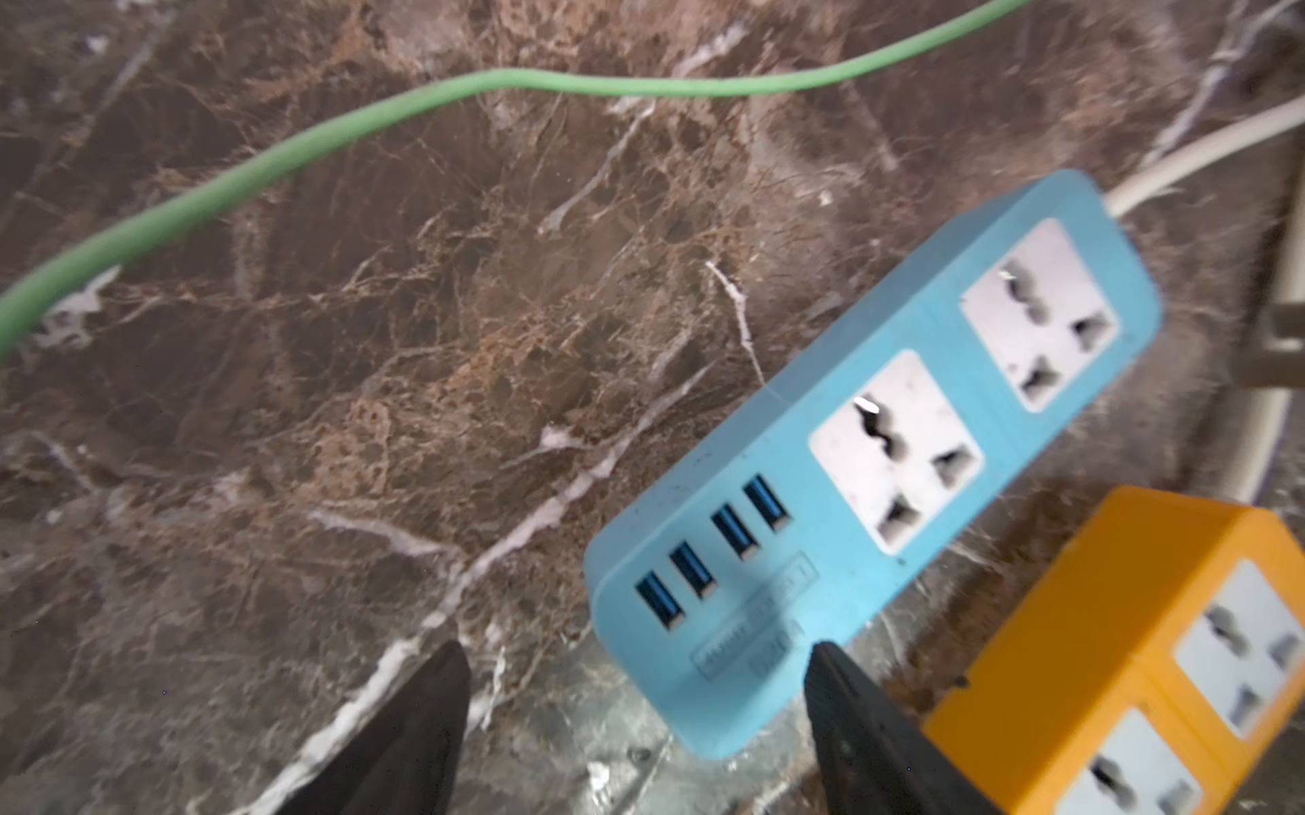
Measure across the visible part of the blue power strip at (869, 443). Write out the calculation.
True size ~ 15.8 cm
Opposite edges: (632, 678), (1105, 211)
Apparent size = sqrt((1105 - 632)**2 + (678 - 211)**2) = 665 px
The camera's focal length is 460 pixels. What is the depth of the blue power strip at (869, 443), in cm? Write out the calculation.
Distance from the camera = focal length * true size / apparent size = 460 * 15.8 / 665 = 10.9 cm
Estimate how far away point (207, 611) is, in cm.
11.5
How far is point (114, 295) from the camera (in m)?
0.112
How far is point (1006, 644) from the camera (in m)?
0.142
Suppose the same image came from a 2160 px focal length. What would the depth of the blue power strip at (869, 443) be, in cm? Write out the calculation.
Distance from the camera = focal length * true size / apparent size = 2160 * 15.8 / 665 = 51.3 cm
